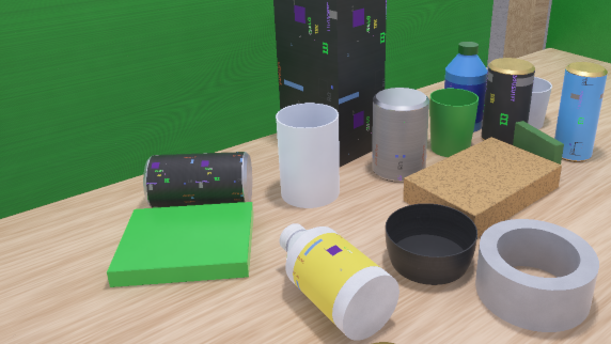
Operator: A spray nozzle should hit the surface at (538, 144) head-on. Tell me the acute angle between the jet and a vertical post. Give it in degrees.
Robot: 90 degrees.
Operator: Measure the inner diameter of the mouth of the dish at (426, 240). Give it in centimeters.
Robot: 9.3 cm.
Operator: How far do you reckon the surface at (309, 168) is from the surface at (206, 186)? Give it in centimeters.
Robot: 12.3 cm.
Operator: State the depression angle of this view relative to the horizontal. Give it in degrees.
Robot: 29 degrees.
